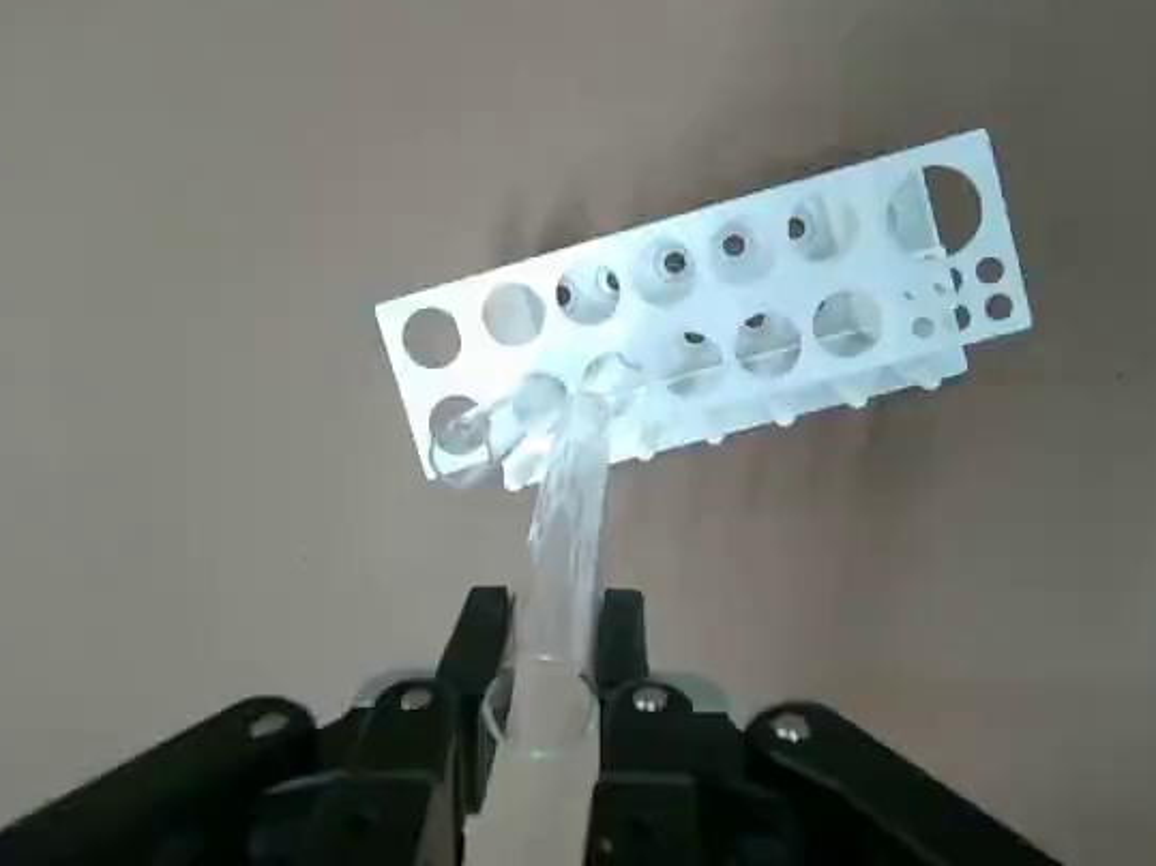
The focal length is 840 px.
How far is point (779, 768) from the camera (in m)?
0.098
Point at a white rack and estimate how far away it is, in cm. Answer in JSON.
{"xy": [708, 322], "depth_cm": 29.1}
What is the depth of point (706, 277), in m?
0.288
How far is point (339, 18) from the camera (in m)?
0.385
